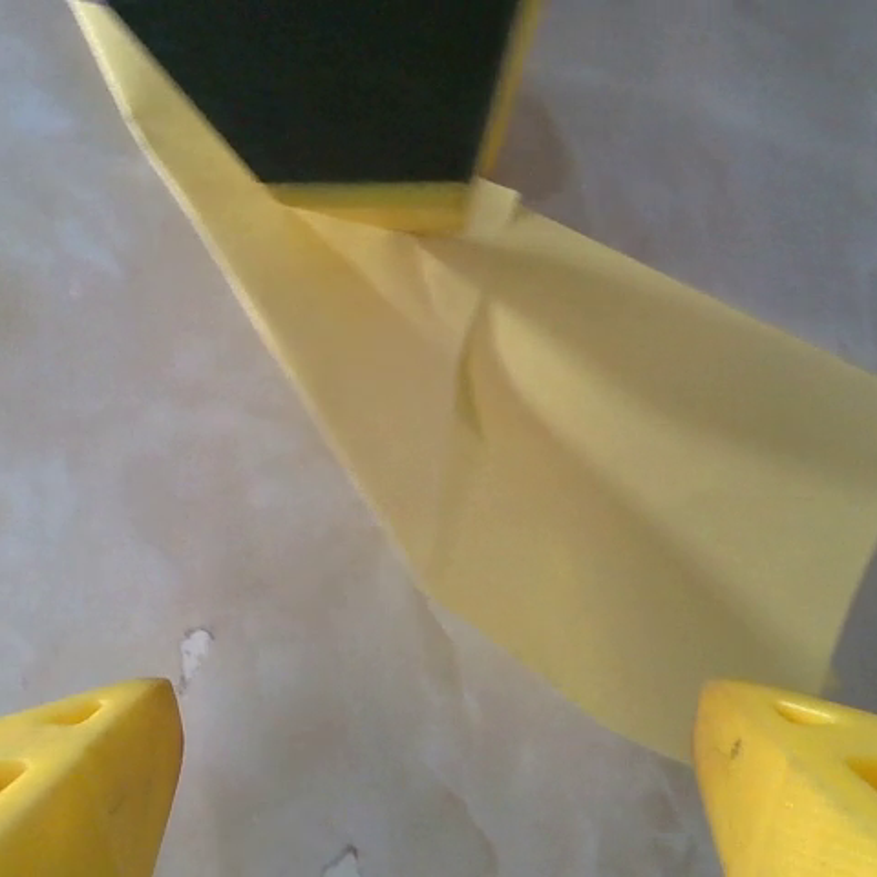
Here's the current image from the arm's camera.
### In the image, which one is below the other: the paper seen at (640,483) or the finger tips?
The finger tips.

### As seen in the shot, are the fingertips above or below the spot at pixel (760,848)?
Above.

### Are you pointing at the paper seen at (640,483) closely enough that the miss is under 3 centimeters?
No.

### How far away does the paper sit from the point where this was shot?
15.8 centimeters.

